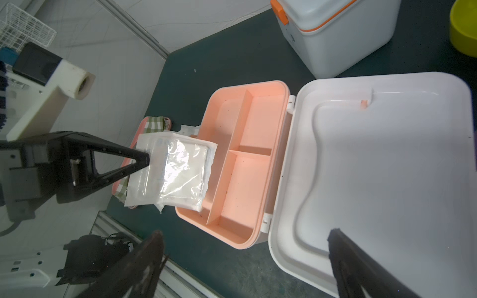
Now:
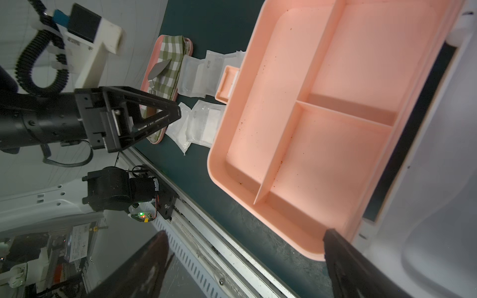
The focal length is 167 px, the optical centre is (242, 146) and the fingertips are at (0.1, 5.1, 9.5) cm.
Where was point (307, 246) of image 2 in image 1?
[239, 241]
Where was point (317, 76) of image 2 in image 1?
[242, 135]
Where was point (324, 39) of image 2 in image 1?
[242, 115]
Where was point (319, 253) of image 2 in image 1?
[244, 242]
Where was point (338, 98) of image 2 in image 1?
[251, 146]
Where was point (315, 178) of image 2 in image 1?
[245, 198]
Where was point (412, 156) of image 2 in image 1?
[283, 169]
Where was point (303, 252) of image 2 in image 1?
[234, 244]
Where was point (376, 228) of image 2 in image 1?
[273, 215]
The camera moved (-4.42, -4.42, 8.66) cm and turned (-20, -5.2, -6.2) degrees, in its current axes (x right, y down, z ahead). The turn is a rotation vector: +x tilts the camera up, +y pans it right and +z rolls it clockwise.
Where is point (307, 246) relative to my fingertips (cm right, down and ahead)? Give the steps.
In image 1: (239, 241)
Lens distortion: small
Corrected for the turn = (239, 241) rotated by (20, 5.2, 6.2) degrees = (248, 174)
Parallax in y = 174 - 246 = -72 px
Pixels from centre = 174 - 146 = 28 px
Depth = (focal length · move down - pixels from centre · move ahead) / parallax = (167 · (-4.42) - 28 · 8.66) / (-72) = (-738.14 - 242.48) / (-72) = -980.62 / (-72) = 13.6 cm
Right of the camera ≈ 5.3 cm
Down from the camera ≈ 7.6 cm
Offset = (right, down, depth) - fingertips = (5.3, 7.6, 13.6) - (0.1, 5.1, 9.5) = (5.2, 2.5, 4.1) cm
Would closing now pinch that exact spot? no
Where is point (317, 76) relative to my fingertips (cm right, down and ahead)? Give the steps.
In image 1: (242, 135)
Lens distortion: small
Corrected for the turn = (242, 135) rotated by (20, 5.2, 6.2) degrees = (263, 73)
Parallax in x = 263 - 317 = -54 px
Pixels from centre = 263 - 242 = 21 px
Depth = (focal length · move right - pixels from centre · move ahead) / parallax = (167 · (-4.42) - 21 · 8.66) / (-54) = (-738.14 - 181.86) / (-54) = -920 / (-54) = 17.0 cm
Right of the camera ≈ 7.6 cm
Down from the camera ≈ -6.6 cm
Offset = (right, down, depth) - fingertips = (7.6, -6.6, 17.0) - (0.1, 5.1, 9.5) = (7.5, -11.7, 7.5) cm
Would closing now pinch that exact spot? no
